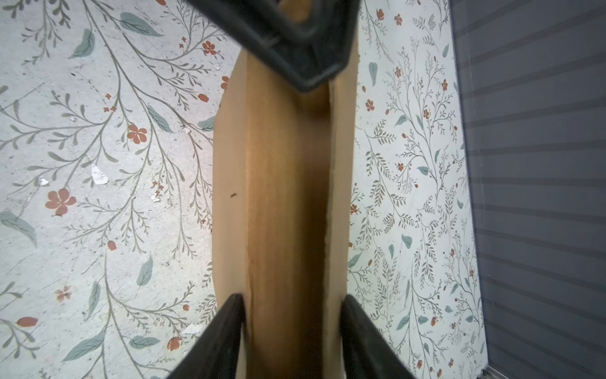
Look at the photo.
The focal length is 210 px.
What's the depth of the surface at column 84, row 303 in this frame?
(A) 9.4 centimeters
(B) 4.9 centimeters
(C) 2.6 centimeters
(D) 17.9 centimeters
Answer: (D) 17.9 centimeters
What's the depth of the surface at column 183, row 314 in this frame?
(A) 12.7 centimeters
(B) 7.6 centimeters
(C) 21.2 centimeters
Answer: (C) 21.2 centimeters
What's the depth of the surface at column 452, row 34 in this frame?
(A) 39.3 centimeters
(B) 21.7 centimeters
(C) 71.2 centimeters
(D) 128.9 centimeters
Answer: (A) 39.3 centimeters
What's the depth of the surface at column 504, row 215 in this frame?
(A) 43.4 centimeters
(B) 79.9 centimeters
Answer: (A) 43.4 centimeters
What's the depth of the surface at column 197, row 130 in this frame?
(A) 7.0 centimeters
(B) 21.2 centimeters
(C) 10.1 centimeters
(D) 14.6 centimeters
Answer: (B) 21.2 centimeters
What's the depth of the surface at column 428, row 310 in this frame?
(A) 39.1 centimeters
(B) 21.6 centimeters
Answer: (A) 39.1 centimeters
